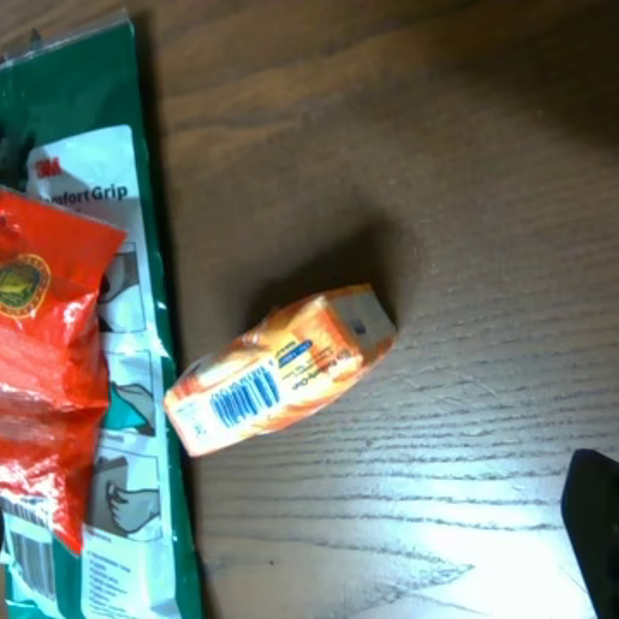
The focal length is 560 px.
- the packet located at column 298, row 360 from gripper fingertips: 3.1 inches.
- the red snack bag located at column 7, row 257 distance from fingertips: 6.9 inches.
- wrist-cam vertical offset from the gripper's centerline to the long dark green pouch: Up: 1.7 inches.
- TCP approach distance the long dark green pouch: 7.6 inches.
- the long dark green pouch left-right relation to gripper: Left.
